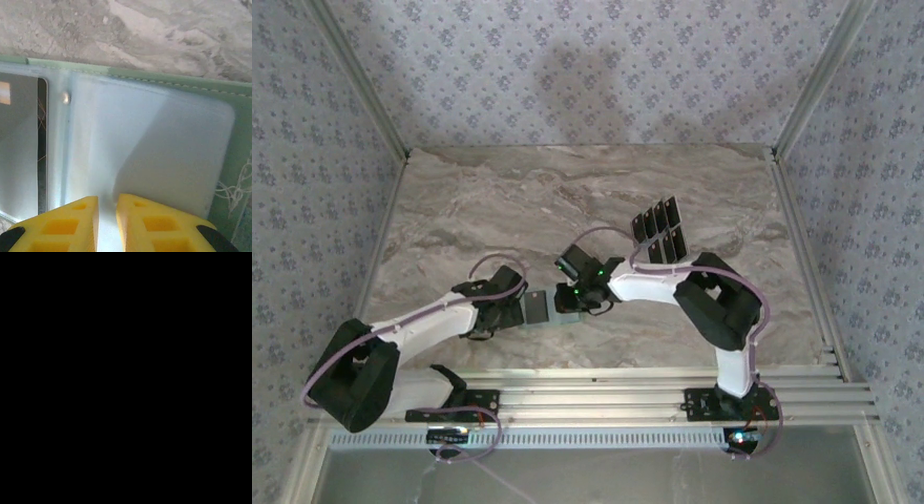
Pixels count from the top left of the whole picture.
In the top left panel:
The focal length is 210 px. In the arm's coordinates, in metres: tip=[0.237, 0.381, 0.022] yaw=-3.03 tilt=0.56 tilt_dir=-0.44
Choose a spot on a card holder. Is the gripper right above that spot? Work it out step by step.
Card holder: pixel (246, 132)
Spot straight below the gripper: (113, 201)
Offset right in the image: about 0.049 m
Offset up in the image: about 0.036 m
Image right, in the arm's axes = (cos(yaw), sin(yaw)) = (cos(-3.03), sin(-3.03)) = (-0.994, -0.111)
Image up, in the arm's axes = (-sin(yaw), cos(yaw)) = (0.111, -0.994)
Move = offset right * image right + offset up * image up = 0.049 * (-0.994, -0.111) + 0.036 * (0.111, -0.994) = (-0.045, -0.041) m
New position = tip + move = (0.237, 0.381) + (-0.045, -0.041) = (0.192, 0.340) m
Length of the move = sqrt((-0.045)^2 + (-0.041)^2) = 0.061 m
Lined up (within 0.02 m)? 0.061 >= 0.02, so no
